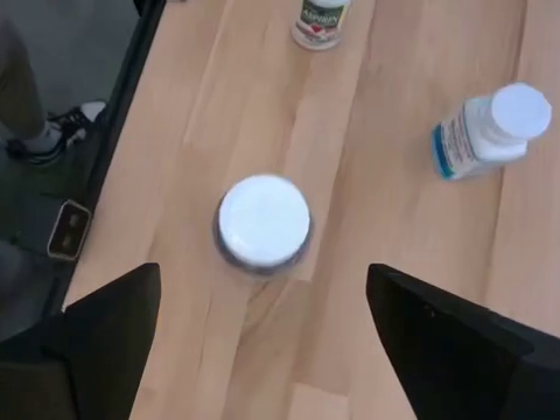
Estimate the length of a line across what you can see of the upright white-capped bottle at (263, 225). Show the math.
Real size ≈ 5.3 cm
Endpoints: (215, 225), (312, 225)
Size in pixels = 312 - 215 = 97 px
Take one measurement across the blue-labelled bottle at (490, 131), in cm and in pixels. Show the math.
Real size ≈ 5.1 cm
Endpoints: (479, 97), (502, 164)
Size in pixels = √((502 - 479)² + (164 - 97)²) = 71 px
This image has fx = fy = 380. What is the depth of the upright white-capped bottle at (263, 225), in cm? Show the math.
Depth = focal length × real size / size in pixels = 380 × 5.3 / 97 = 20.8 cm
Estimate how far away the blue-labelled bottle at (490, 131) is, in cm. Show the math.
Depth = focal length × real size / size in pixels = 380 × 5.1 / 71 = 27.3 cm
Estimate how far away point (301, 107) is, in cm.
34.0
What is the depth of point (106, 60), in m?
1.146
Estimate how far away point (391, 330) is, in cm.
9.3
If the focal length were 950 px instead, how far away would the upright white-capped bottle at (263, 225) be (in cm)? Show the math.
Depth = focal length × real size / size in pixels = 950 × 5.3 / 97 = 51.9 cm
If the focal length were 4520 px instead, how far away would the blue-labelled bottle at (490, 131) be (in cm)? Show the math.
Depth = focal length × real size / size in pixels = 4520 × 5.1 / 71 = 324.7 cm
